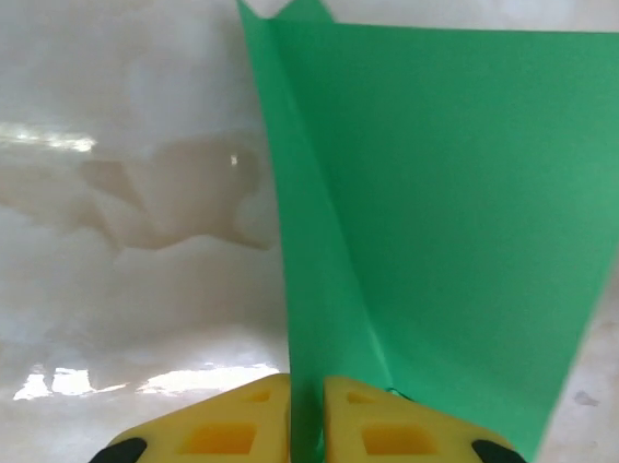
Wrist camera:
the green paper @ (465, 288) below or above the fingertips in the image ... above
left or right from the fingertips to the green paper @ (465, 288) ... right
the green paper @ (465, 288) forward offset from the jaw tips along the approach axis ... 4 cm
